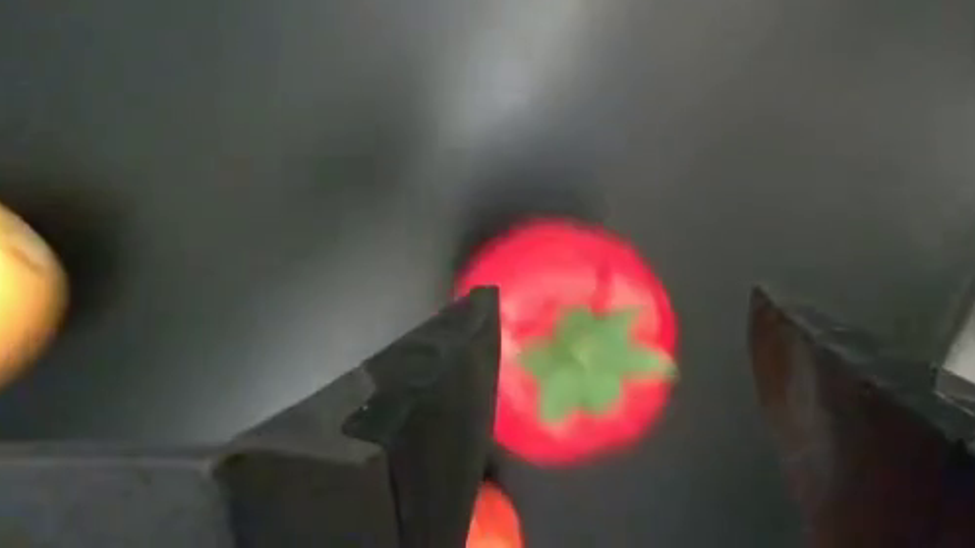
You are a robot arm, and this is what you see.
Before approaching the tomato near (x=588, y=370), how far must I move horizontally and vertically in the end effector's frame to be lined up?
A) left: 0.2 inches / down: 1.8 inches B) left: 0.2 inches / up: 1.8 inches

A

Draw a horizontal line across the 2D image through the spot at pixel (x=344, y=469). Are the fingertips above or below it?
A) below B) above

B

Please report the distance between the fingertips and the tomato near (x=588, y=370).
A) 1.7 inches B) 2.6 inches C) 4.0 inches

B

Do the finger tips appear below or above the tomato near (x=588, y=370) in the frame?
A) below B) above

B

